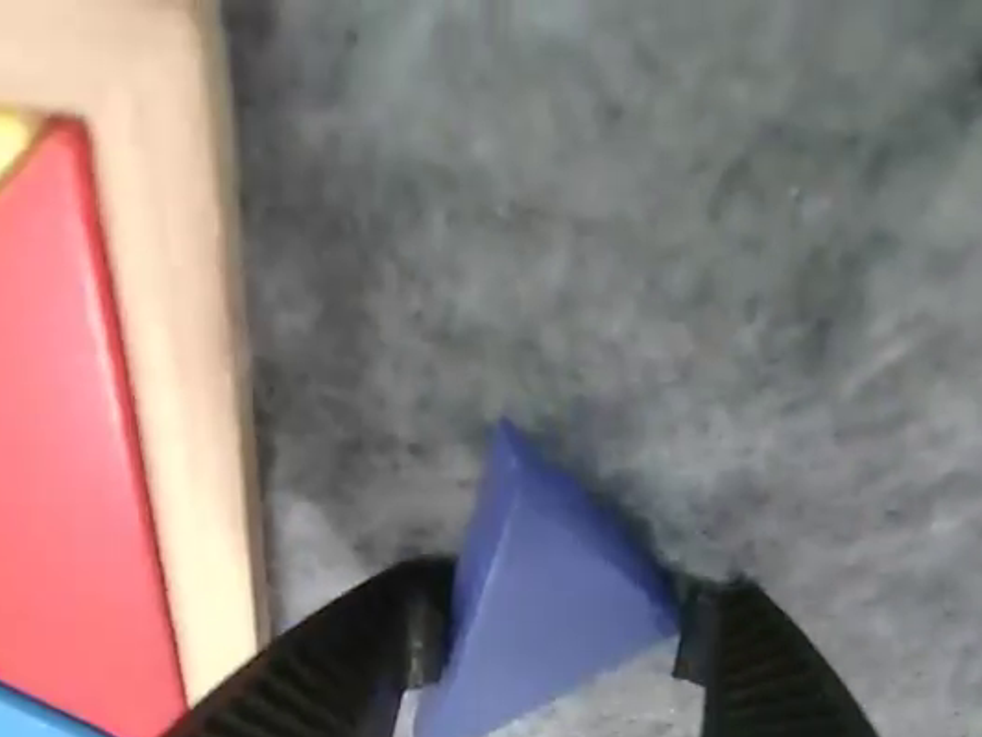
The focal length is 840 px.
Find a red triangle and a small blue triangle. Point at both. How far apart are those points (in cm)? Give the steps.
Red triangle: pixel (28, 555), depth ≈ 10.1 cm
Small blue triangle: pixel (560, 599), depth ≈ 10.7 cm
Offset across the image ≈ 6.5 cm
Depth offset = 10.7 - 10.1 = 0.6 cm
Distance = sqrt(offset across the image^2 + depth offset^2) = sqrt(6.5^2 + 0.6^2) = 6.5 cm
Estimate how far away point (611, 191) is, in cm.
8.1
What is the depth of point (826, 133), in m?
0.078
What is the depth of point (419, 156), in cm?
7.9
